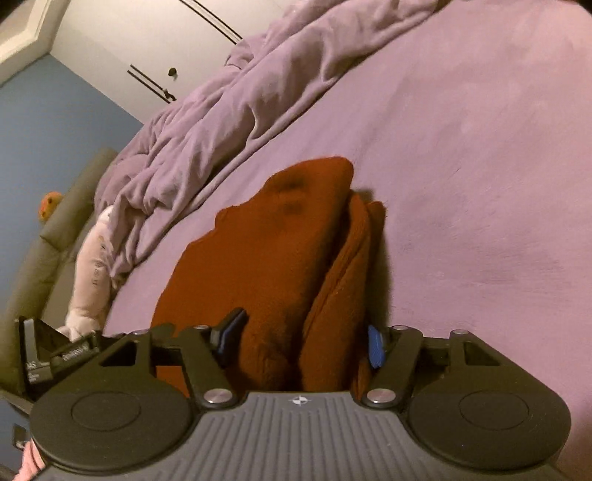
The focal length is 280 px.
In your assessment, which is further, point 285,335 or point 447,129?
point 447,129

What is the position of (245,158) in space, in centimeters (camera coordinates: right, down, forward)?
(-10.2, -16.8, 48.2)

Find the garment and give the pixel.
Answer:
(266,259)

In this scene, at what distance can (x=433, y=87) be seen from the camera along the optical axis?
0.654 ft

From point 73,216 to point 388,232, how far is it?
1822mm

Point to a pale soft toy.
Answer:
[93,266]

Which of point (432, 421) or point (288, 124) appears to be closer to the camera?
point (432, 421)

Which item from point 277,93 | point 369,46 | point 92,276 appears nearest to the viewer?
point 369,46

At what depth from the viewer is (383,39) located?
0.326 m

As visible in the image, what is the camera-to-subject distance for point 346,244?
5.52 inches

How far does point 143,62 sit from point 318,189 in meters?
2.518

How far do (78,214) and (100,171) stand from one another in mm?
356

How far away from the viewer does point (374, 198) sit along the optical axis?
0.631ft

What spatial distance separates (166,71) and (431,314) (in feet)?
8.235

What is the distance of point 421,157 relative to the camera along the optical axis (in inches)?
6.92

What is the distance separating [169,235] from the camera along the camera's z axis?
633 mm

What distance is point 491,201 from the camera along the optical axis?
121 mm

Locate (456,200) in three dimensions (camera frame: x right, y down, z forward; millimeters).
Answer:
(90, -29, 140)

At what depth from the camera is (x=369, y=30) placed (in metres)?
0.330
